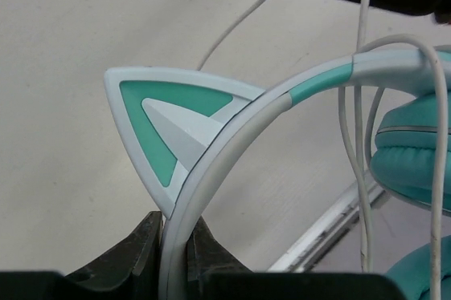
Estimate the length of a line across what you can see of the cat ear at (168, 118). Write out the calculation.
True size ≈ 4.2 cm
Edges: (106, 72), (207, 147)
Size in pixels = √((207 - 106)² + (147 - 72)²) = 126 px
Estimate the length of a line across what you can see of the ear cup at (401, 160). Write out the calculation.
True size ≈ 3.5 cm
Edges: (399, 192), (407, 104)
Size in pixels = √((407 - 399)² + (192 - 104)²) = 88 px
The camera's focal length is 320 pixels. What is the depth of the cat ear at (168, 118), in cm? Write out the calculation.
Distance = focal length · true size / size in pixels = 320 · 4.2 / 126 = 10.7 cm
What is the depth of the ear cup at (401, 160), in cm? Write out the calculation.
Distance = focal length · true size / size in pixels = 320 · 3.5 / 88 = 12.7 cm
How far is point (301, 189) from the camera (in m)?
0.382
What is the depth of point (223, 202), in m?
0.374
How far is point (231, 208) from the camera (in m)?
0.374
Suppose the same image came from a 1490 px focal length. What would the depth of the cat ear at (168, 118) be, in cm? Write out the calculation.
Distance = focal length · true size / size in pixels = 1490 · 4.2 / 126 = 49.7 cm
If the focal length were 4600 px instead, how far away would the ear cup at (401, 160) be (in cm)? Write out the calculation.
Distance = focal length · true size / size in pixels = 4600 · 3.5 / 88 = 183.0 cm
